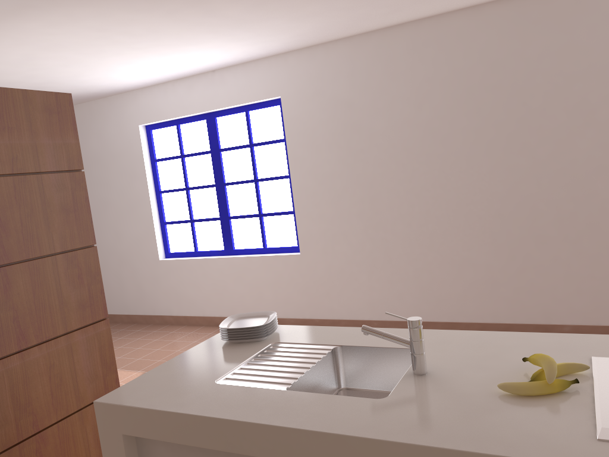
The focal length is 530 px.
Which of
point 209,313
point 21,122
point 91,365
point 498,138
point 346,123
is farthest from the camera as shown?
point 209,313

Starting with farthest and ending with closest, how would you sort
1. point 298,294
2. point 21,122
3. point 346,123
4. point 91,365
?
point 298,294
point 346,123
point 91,365
point 21,122

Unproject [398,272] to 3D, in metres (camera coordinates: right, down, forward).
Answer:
(0.79, 0.37, 4.44)

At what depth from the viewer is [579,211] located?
375cm

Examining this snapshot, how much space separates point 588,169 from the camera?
12.1ft

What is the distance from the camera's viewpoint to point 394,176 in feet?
14.2

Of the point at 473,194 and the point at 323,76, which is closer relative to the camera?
the point at 473,194

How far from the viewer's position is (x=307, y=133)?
4633 mm

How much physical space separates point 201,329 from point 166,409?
3.87 meters

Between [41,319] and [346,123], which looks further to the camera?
[346,123]

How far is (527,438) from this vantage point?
1181mm

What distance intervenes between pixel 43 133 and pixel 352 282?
112 inches

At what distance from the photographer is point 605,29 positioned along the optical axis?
352cm

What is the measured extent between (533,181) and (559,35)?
101cm

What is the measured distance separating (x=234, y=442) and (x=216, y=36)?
311 centimetres

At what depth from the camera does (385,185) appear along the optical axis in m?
4.38

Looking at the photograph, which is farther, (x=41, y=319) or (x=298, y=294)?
(x=298, y=294)

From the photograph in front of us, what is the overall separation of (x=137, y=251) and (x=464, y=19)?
3.97m

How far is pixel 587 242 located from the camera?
3762mm

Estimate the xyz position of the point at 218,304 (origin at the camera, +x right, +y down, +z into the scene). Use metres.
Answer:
(-0.88, 0.77, 5.37)

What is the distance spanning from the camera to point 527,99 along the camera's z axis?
380cm

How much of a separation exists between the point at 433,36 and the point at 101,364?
128 inches

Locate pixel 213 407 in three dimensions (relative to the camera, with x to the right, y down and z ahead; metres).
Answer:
(-0.27, 0.53, 1.55)
